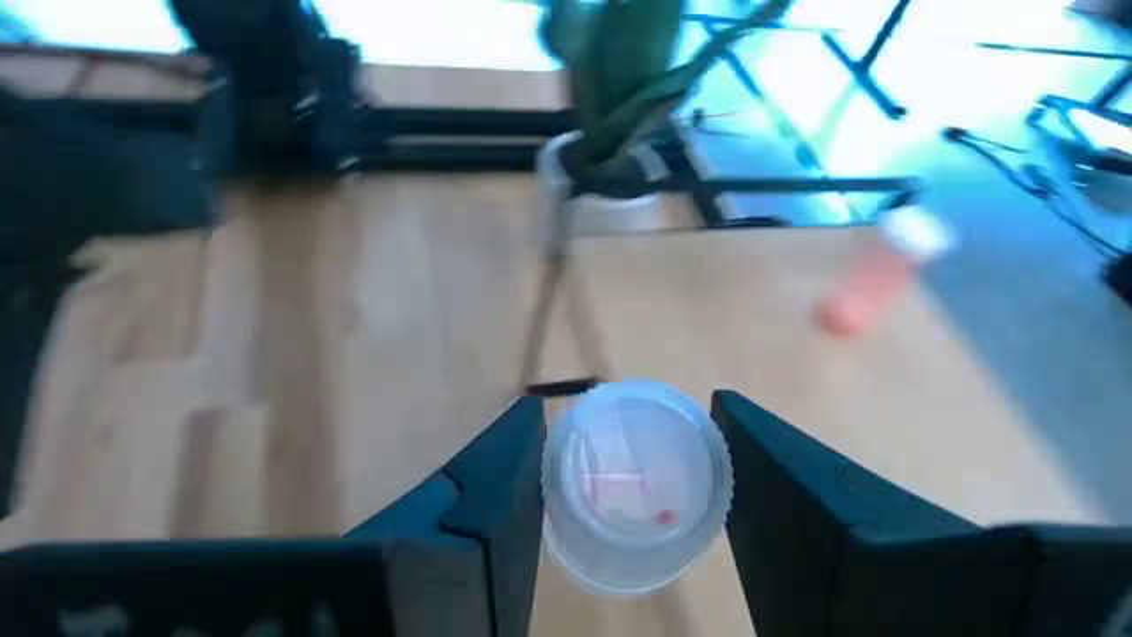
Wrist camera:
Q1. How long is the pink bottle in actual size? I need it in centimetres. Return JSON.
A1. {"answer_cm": 6.8}

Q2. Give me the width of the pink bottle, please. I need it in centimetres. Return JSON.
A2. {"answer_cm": 2.5}

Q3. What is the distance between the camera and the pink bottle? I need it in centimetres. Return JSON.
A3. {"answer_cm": 23.5}

